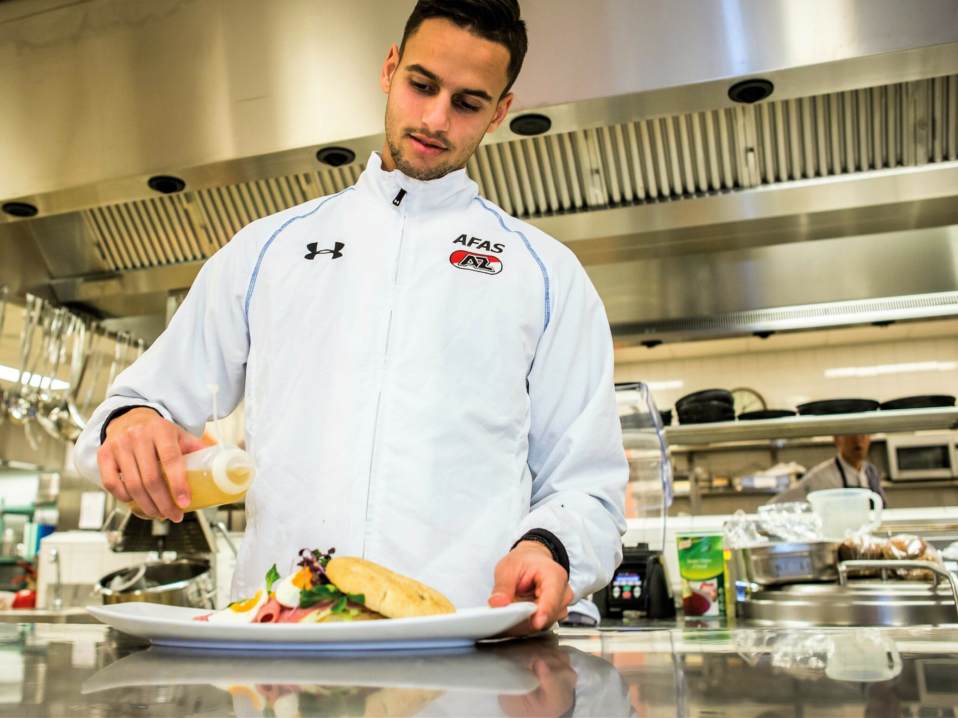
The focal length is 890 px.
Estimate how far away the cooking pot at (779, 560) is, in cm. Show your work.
Edges: (737, 564), (838, 562)
Physical size ~ 24.6 cm
Size in pixels = sqrt((838 - 737)**2 + (564 - 562)**2) = 101 px
Distance from the camera = focal length * physical size / size in pixels = 890 * 24.6 / 101 = 216.8 cm
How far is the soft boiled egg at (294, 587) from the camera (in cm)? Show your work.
Edges: (298, 568), (298, 606)
Physical size ~ 3.3 cm
Size in pixels = 606 - 568 = 38 px
Distance from the camera = focal length * physical size / size in pixels = 890 * 3.3 / 38 = 77.3 cm
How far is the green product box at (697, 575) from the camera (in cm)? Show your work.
Edges: (699, 534), (704, 616)
Physical size ~ 21.0 cm
Size in pixels = sqrt((704 - 699)**2 + (616 - 534)**2) = 82 px
Distance from the camera = focal length * physical size / size in pixels = 890 * 21.0 / 82 = 227.9 cm
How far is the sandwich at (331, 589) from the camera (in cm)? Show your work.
Edges: (217, 612), (455, 610)
Physical size ~ 20.2 cm
Size in pixels = sqrt((455 - 217)**2 + (612 - 610)**2) = 238 px
Distance from the camera = focal length * physical size / size in pixels = 890 * 20.2 / 238 = 75.5 cm
